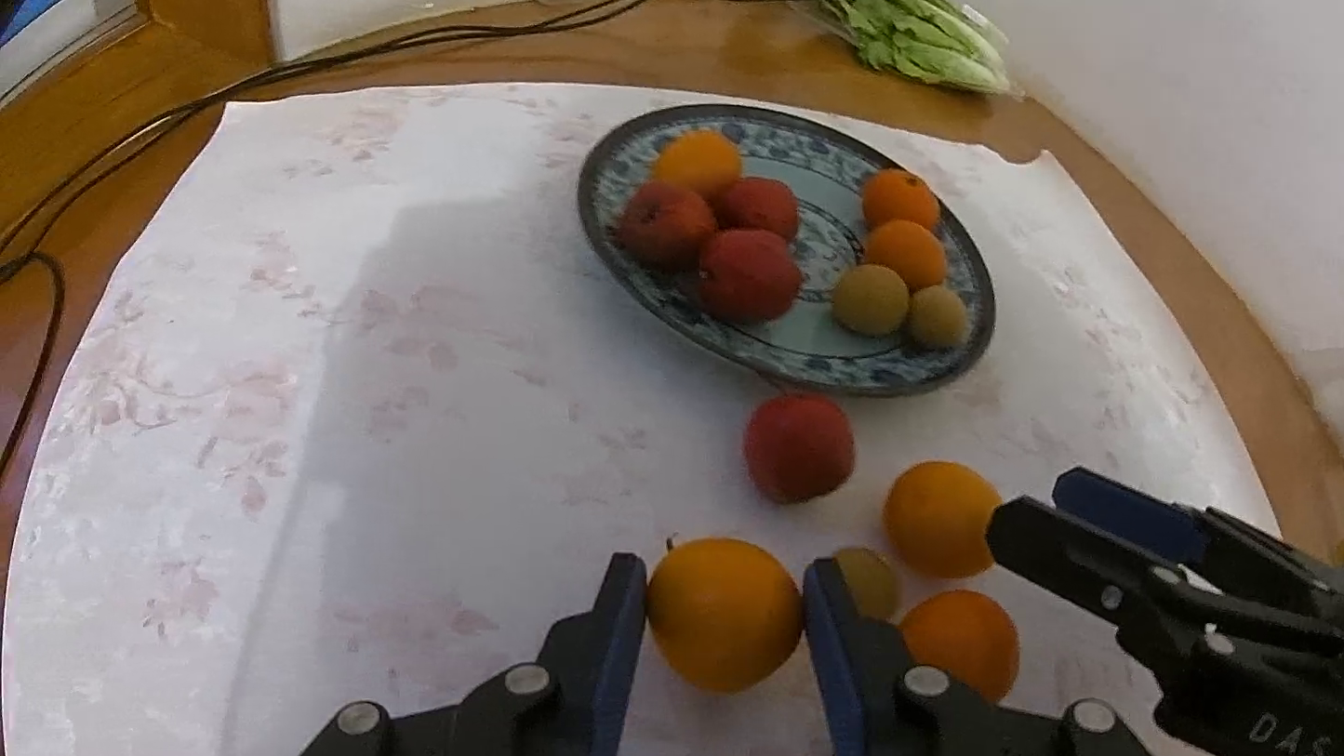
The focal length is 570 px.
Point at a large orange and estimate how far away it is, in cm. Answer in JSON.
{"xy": [725, 610], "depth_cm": 11.1}
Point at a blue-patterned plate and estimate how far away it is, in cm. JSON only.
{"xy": [797, 350], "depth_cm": 19.2}
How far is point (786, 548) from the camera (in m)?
0.159
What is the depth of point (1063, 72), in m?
0.506
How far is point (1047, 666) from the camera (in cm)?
15.7
